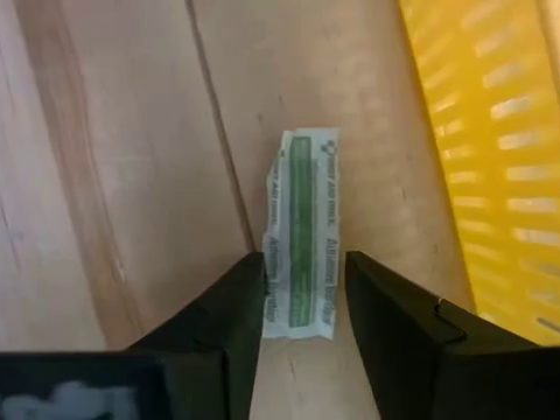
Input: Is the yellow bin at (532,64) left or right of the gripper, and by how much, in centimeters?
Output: Right: 4 cm
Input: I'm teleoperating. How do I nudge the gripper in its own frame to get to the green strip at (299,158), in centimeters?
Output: Left: 0 cm, up: 3 cm, forward: 0 cm
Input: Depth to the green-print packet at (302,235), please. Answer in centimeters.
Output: Around 10 cm
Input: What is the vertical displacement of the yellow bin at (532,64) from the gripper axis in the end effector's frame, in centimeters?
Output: Up: 6 cm
